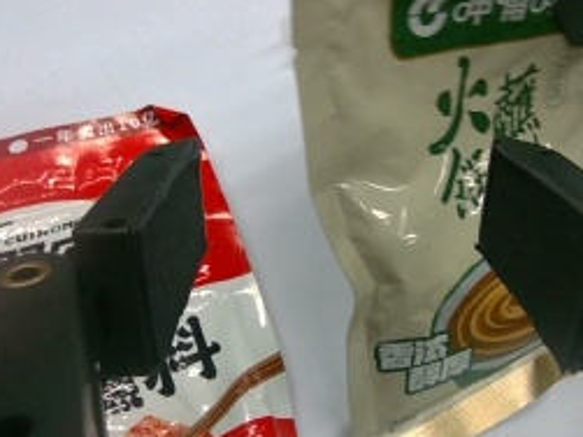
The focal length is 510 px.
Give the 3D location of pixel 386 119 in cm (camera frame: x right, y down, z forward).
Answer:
(2.6, -2.7, 13.5)

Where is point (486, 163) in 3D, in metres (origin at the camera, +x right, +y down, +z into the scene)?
(0.060, -0.017, 0.152)

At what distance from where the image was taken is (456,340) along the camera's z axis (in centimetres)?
16.4

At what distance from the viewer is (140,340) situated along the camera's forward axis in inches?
3.12

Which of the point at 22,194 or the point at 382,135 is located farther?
the point at 22,194

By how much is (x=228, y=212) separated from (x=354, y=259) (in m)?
0.09

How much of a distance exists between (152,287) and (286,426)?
0.350 ft

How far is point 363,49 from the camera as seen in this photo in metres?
0.13

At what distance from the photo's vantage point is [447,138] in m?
0.14

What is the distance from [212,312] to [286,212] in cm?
6.3

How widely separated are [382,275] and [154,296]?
0.08 metres

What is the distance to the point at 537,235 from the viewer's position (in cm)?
9.0

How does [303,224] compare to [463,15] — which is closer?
[463,15]

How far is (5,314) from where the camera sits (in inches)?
2.61

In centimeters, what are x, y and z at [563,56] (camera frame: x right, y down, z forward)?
(8.4, -5.0, 14.9)

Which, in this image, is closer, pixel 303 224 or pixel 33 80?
pixel 303 224

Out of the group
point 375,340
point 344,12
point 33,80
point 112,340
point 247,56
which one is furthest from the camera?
point 247,56

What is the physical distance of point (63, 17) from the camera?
13.12 inches

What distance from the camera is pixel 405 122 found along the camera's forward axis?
0.14 meters

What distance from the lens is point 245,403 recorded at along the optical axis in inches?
6.52

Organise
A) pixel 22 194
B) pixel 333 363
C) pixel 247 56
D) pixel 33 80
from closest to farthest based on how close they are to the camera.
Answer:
pixel 333 363 < pixel 22 194 < pixel 33 80 < pixel 247 56

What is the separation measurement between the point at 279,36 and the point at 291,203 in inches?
5.99

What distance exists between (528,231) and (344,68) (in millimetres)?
61
